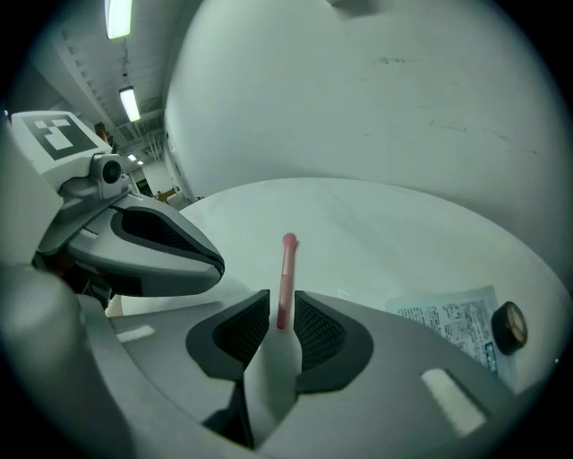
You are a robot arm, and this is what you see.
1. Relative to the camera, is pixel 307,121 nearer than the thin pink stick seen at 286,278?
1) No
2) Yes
1
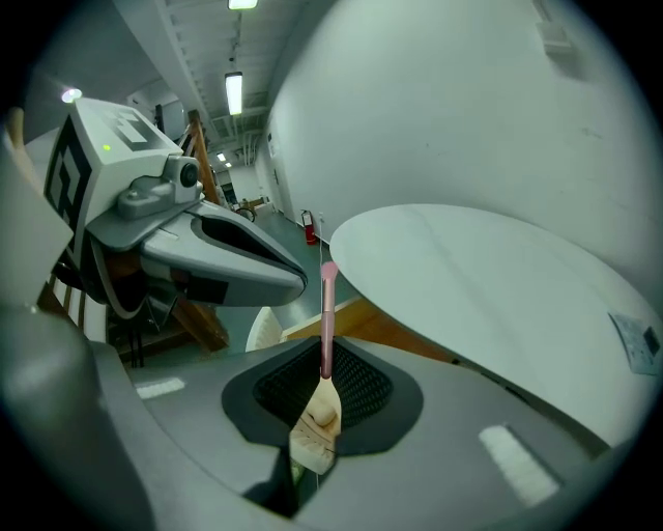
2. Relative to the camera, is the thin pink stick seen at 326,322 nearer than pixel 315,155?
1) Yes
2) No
1
